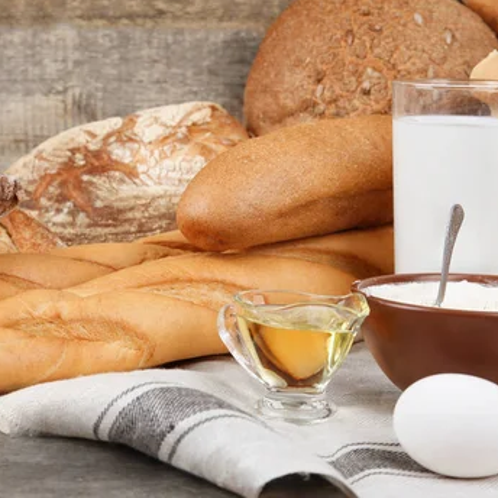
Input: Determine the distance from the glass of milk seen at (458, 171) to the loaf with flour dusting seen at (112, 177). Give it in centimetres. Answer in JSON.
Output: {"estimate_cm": 34.1}
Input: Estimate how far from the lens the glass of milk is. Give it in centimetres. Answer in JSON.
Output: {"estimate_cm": 97.9}
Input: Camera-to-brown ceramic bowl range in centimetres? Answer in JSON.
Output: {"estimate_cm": 85.9}
